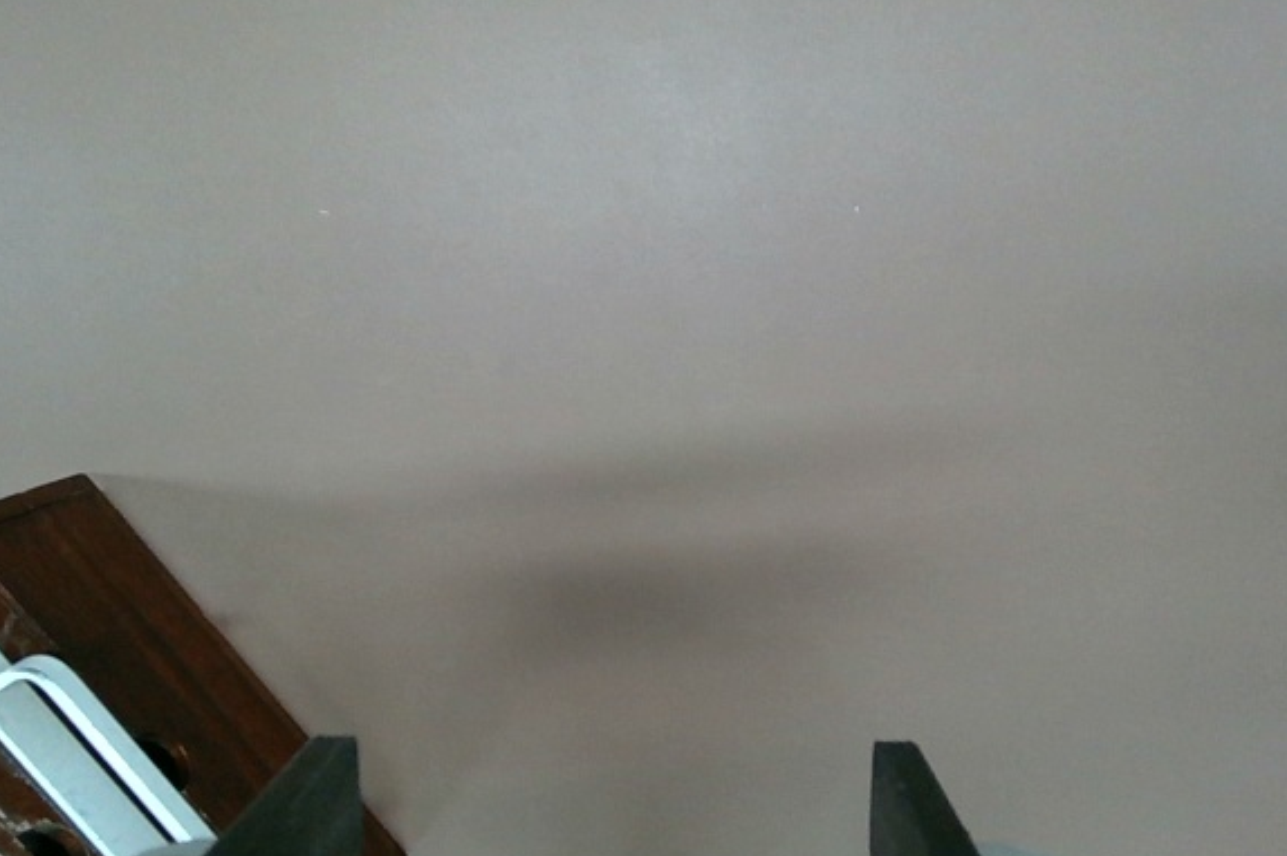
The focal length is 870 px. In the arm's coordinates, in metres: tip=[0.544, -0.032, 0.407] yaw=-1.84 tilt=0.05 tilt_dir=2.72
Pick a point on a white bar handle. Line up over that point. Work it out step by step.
White bar handle: pixel (75, 756)
Going straight down, the gripper lands at: (656, 377)
Error right in the picture ≈ -0.294 m
Error up in the picture ≈ -0.163 m
Picture right, in the arm's axes = (cos(yaw), sin(yaw)) = (cos(-1.84), sin(-1.84)) = (-0.266, -0.964)
Picture up, in the arm's axes = (-sin(yaw), cos(yaw)) = (0.964, -0.266)
Move = error right × picture right + error up × picture up = -0.294 × (-0.266, -0.964) + (-0.163) × (0.964, -0.266) = (-0.079, 0.327) m
New position = tip + move = (0.544, -0.032) + (-0.079, 0.327) = (0.465, 0.295) m
Length of the move = √((-0.079)² + 0.327²) = 0.336 m
Lined up to begin with (within 0.02 m)? 0.336 ≥ 0.02, so no
